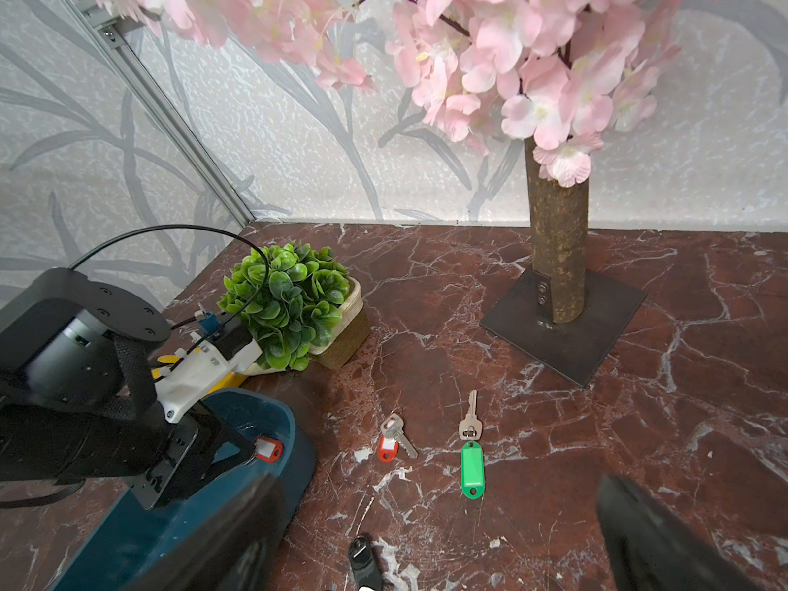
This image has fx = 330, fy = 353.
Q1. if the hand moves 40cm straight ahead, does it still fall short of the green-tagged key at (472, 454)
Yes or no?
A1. No.

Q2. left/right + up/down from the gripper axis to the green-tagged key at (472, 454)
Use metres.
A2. right: 0.030 and down: 0.190

